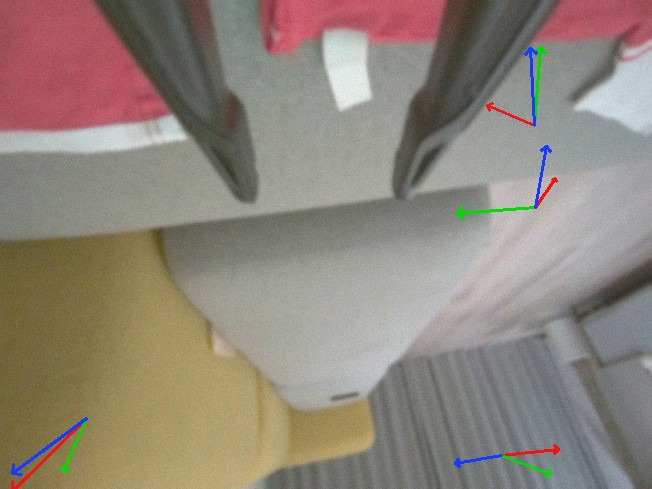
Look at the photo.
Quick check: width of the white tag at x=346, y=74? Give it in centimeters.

That'd be about 2.6 cm.

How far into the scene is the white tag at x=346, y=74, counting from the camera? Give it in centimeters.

21.5 cm, roughly.

